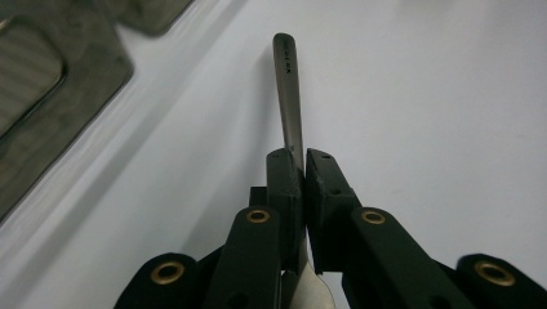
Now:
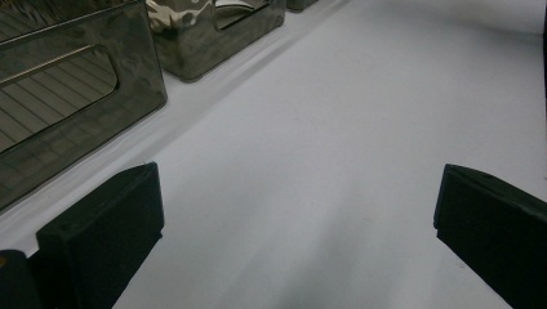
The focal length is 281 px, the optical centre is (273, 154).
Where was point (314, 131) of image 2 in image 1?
[324, 86]
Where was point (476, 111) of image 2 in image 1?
[501, 32]
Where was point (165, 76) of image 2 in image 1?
[123, 31]
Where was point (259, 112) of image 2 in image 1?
[255, 68]
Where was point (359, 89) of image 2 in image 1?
[367, 19]
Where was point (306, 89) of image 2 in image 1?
[305, 27]
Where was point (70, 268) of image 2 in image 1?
on the gripper
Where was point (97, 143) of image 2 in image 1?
[61, 145]
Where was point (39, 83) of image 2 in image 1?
out of view
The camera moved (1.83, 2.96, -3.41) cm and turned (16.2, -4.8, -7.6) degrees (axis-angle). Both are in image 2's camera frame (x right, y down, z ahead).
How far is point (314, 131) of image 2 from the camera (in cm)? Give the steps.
In image 1: (324, 86)
Lens distortion: small
Without the rotation = (324, 86) rotated by (-16.2, 4.8, 7.6) degrees = (351, 175)
Disparity in y = 175 − 131 = 44 px
Pixels from centre = 175 − 154 = 21 px
Depth = (focal length × move down − pixels from centre × move ahead) / disparity = (281 × 2.96 − 21 × (-3.41)) / 44 = (831.76 − (-71.61)) / 44 = 903.37 / 44 = 20.5 cm
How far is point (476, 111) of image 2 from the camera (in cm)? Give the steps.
In image 1: (501, 32)
Lens distortion: small
Without the rotation = (501, 32) rotated by (-16.2, 4.8, 7.6) degrees = (535, 144)
Disparity in x = 535 − 476 = 59 px
Pixels from centre = 535 − 273 = 262 px
Depth = (focal length × move right − pixels from centre × move ahead) / disparity = (281 × 1.83 − 262 × (-3.41)) / 59 = (514.23 − (-893.42)) / 59 = 1407.65 / 59 = 23.9 cm
